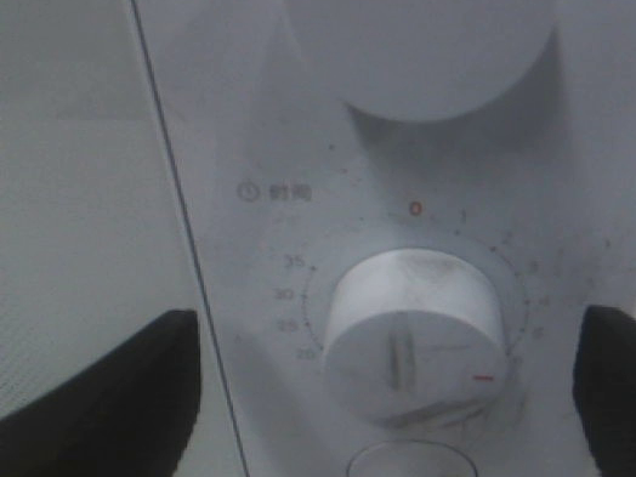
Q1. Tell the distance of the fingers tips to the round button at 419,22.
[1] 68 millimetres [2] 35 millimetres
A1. 1

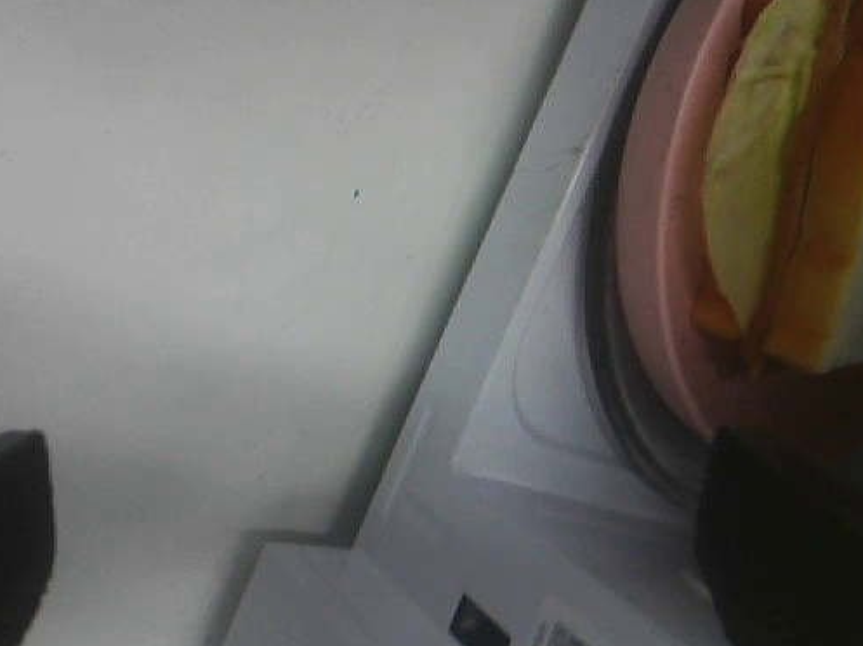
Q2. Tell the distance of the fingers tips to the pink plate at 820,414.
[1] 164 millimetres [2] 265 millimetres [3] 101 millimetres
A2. 2

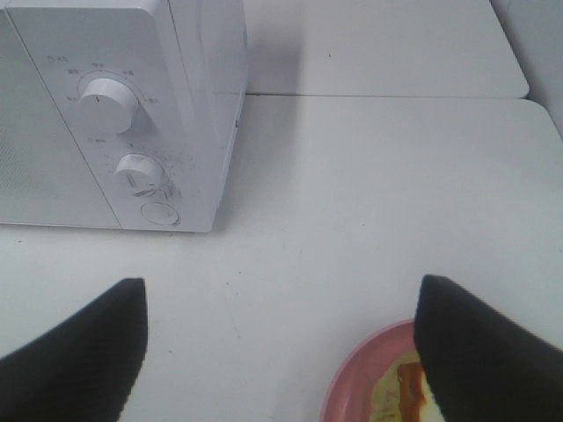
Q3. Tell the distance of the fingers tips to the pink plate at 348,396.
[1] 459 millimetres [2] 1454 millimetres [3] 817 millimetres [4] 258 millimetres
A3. 4

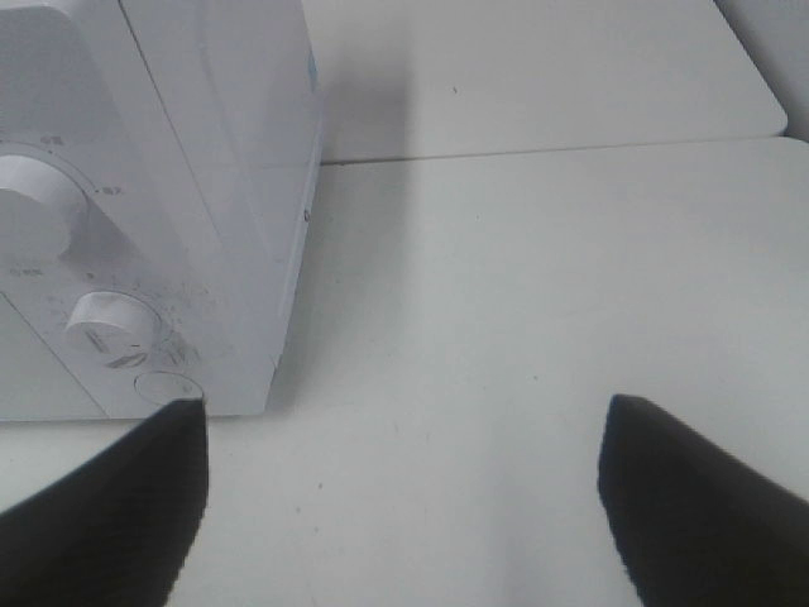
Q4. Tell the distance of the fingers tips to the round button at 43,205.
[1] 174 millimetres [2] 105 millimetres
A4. 1

